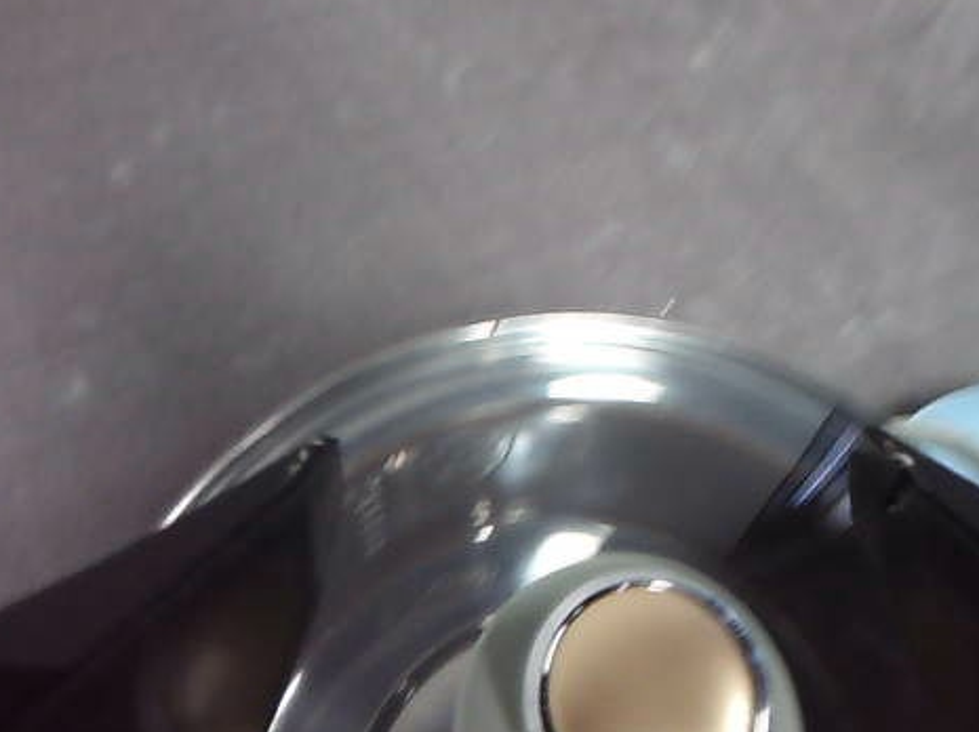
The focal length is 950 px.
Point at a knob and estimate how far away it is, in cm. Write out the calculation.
Position in the image: (647, 690)
Opposite edges: (546, 677), (754, 677)
Size in pixels = 754 − 546 = 208 px
Physical size ≈ 3.8 cm
Depth = focal length × physical size / size in pixels = 950 × 3.8 / 208 = 17.4 cm
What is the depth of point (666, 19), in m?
0.608
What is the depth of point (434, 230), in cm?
48.3
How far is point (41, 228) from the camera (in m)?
0.455
